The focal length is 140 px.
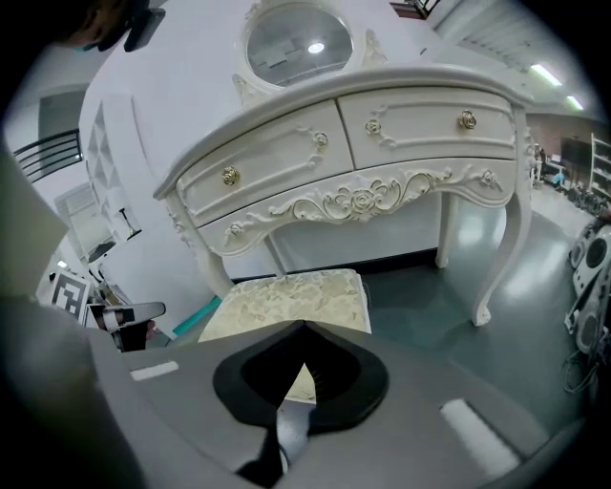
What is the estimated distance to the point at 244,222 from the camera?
264 millimetres

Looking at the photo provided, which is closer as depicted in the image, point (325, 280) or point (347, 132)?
point (347, 132)

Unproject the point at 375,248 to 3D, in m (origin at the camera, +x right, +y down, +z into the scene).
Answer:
(0.361, -0.001, 0.711)

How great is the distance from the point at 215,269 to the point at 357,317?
39.6 centimetres

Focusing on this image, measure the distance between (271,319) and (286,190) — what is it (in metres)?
0.227

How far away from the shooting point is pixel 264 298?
287 millimetres

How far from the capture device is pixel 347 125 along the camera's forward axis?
0.172 m

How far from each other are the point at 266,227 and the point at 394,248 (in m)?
0.685

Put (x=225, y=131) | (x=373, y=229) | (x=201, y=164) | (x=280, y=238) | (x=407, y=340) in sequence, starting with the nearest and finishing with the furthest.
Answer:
(x=225, y=131), (x=201, y=164), (x=407, y=340), (x=373, y=229), (x=280, y=238)

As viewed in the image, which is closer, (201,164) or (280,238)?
(201,164)

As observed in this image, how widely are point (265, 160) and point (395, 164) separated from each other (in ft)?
0.682

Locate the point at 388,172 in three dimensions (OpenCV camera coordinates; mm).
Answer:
(127, -120, 193)

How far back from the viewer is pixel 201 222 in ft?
0.905

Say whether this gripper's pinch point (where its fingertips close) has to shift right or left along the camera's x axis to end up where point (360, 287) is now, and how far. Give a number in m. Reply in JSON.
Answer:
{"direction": "right", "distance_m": 0.111}

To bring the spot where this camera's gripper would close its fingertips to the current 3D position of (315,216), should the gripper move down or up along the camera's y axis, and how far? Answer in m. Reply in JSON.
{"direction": "up", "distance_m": 0.111}

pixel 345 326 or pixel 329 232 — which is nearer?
pixel 345 326

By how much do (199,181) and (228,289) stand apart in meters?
0.334

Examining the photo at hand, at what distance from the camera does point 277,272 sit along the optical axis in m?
0.787

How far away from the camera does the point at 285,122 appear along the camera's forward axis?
7.05 inches

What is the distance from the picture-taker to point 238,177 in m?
0.223

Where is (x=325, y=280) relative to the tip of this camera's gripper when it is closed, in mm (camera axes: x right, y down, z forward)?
(44, 10, 176)

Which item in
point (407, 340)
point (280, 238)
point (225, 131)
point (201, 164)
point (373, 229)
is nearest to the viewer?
point (225, 131)

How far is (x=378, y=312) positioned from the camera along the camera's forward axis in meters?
0.588

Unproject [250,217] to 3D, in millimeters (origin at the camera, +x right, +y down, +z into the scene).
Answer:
(-105, -60, 258)

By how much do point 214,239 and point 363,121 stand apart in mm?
363

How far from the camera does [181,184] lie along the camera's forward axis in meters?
0.232

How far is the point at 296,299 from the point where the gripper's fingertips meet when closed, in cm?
16.0
